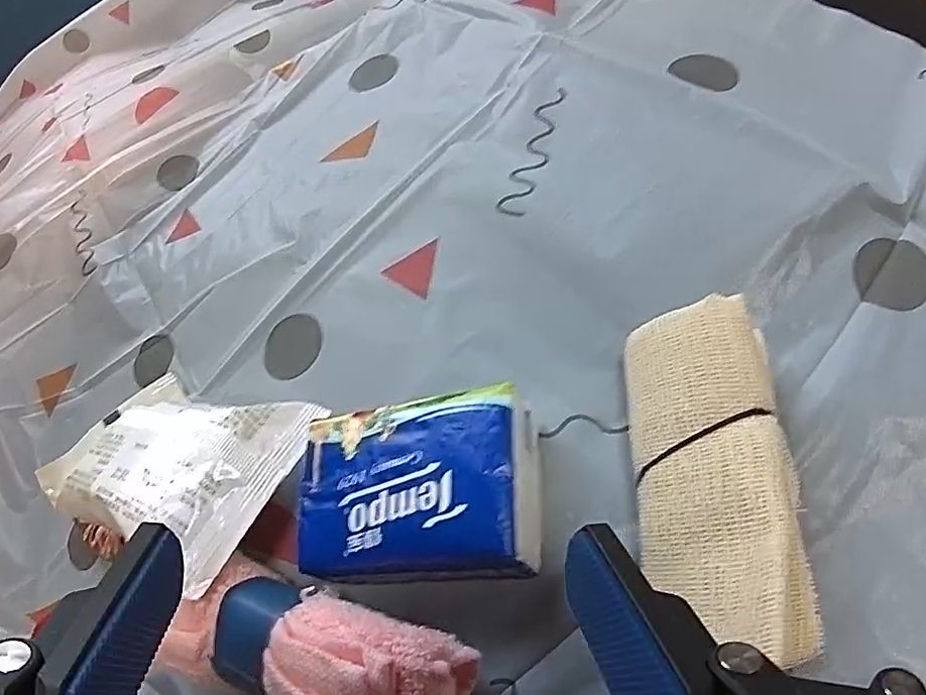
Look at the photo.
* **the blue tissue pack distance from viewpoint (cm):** 17.4
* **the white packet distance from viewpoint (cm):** 19.5
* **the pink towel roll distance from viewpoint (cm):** 14.1
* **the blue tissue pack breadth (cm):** 5.3
